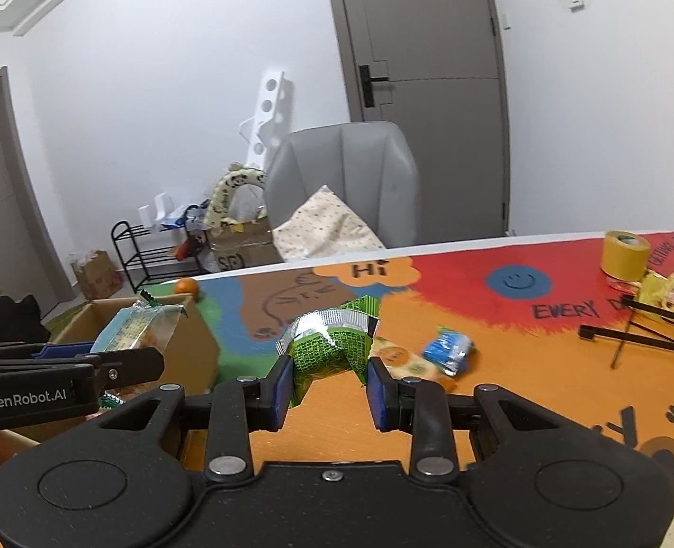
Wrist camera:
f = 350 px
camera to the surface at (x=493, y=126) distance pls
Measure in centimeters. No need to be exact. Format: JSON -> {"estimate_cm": 171}
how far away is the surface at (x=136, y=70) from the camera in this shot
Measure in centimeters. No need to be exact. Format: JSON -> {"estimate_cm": 163}
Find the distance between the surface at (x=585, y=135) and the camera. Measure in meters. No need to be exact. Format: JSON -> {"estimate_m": 0.95}
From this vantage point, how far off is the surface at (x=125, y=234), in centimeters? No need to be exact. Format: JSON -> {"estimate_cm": 212}
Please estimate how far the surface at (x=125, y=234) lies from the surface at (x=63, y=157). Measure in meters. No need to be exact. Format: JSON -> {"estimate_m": 0.82}
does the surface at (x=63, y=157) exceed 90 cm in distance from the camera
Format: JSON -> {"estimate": true}
